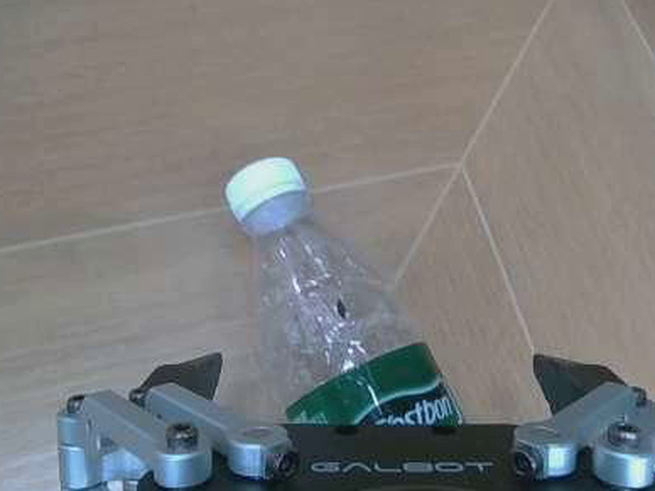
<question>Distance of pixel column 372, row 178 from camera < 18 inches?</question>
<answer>Yes.</answer>
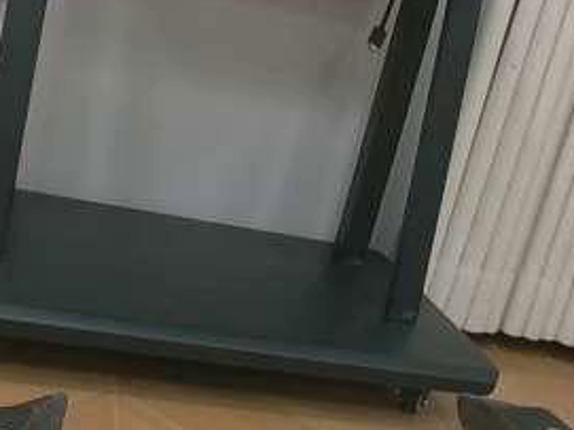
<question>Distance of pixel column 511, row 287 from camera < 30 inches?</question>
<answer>No.</answer>
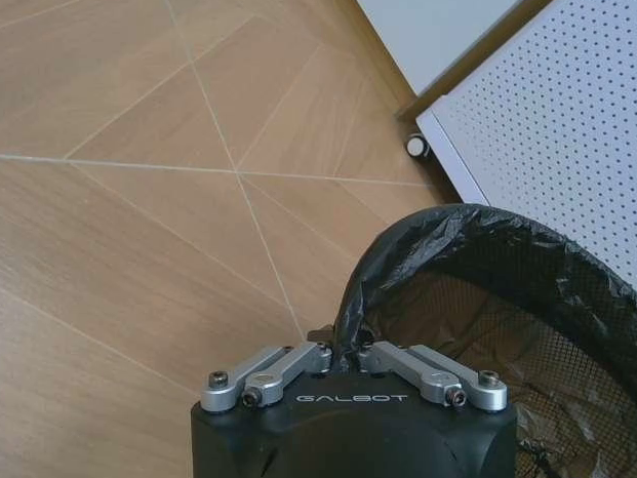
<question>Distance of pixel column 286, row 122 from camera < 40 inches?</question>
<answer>Yes.</answer>
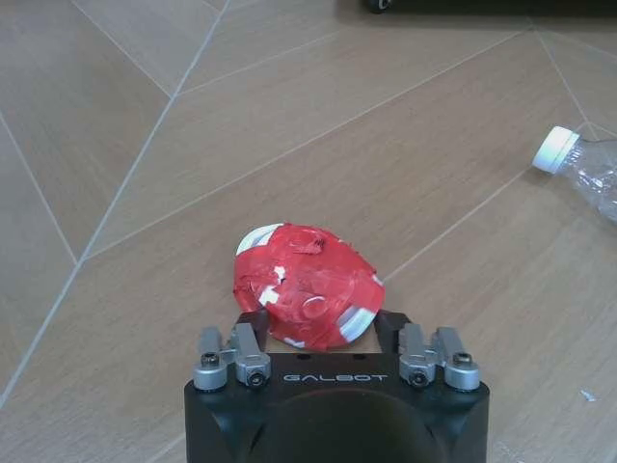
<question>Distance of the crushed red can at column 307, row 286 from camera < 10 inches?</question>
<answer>Yes.</answer>
